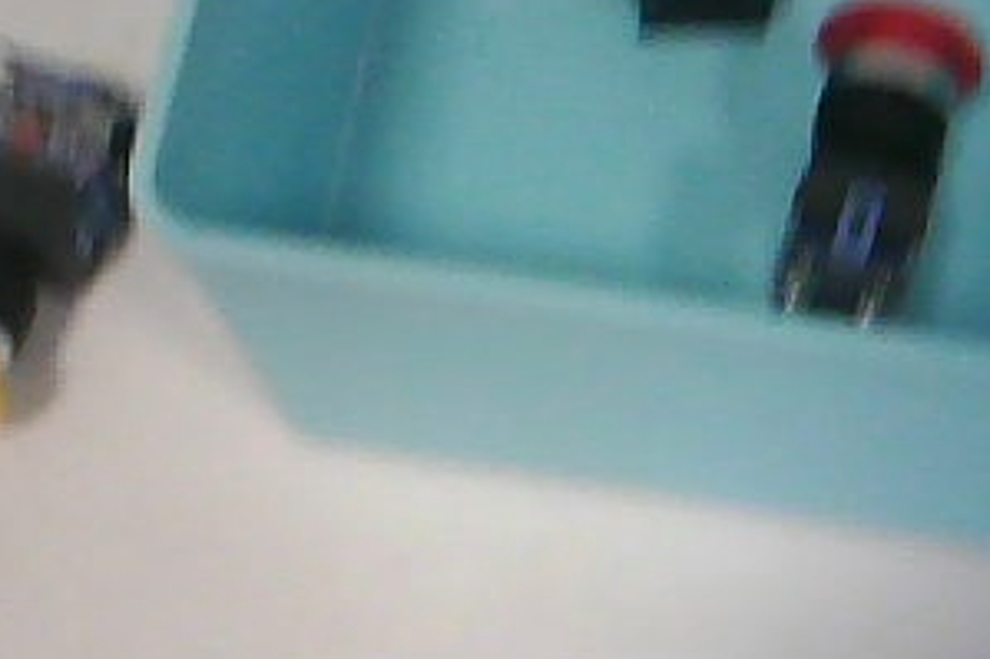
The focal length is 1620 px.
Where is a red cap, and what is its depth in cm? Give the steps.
Location: (912, 24)
Edges: (827, 21), (985, 56)
Size in the image = √((985 − 827)² + (56 − 21)²) = 162 px
Physical size ≈ 3.6 cm
Depth = focal length × physical size / size in the image = 1620 × 3.6 / 162 = 36.0 cm
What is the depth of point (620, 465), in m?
0.349
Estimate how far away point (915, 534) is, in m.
0.362
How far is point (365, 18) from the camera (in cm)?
40.5
